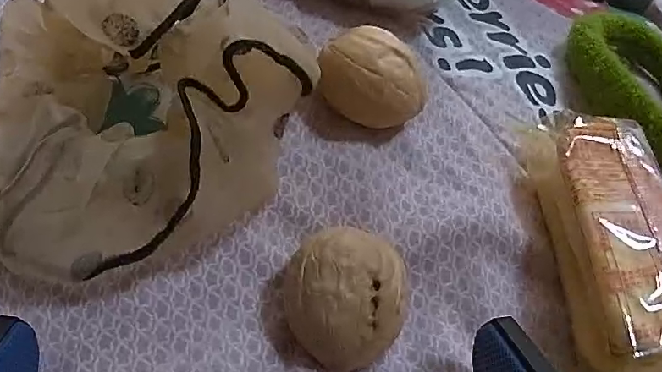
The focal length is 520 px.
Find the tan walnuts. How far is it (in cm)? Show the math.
Position in the image: (346, 309)
Opposite edges: (302, 351), (386, 239)
Apparent size = sqrt((386 - 302)^2 + (351 - 239)^2) = 140 px
Actual size ≈ 3.2 cm
Depth = focal length * actual size / apparent size = 520 * 3.2 / 140 = 11.9 cm
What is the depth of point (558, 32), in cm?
20.4
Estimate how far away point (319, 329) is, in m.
0.110
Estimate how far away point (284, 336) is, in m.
0.117
